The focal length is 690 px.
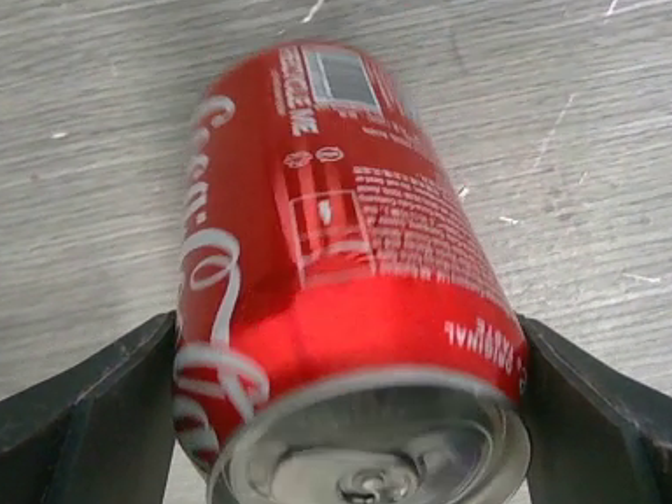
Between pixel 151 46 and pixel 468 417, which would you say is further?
pixel 151 46

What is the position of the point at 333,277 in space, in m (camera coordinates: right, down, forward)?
(0.000, 0.004, 0.116)

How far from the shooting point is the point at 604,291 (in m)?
0.22

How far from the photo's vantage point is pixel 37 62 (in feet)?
0.69

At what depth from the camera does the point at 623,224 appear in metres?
0.22

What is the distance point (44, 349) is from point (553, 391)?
0.18 meters

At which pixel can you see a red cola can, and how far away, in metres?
(329, 312), 0.112 metres

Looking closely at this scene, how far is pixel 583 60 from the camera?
0.20 m

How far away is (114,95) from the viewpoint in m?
0.21

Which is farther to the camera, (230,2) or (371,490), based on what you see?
(230,2)

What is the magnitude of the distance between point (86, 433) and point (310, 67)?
0.352 feet

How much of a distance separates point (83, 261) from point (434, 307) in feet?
0.47

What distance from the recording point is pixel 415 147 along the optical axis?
0.15m

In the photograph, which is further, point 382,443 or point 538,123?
point 538,123

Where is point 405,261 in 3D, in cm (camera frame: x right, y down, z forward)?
(1.2, 0.2, 12.0)

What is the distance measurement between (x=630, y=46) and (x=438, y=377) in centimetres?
14.4

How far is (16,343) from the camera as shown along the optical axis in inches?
9.02

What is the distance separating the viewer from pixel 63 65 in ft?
0.69
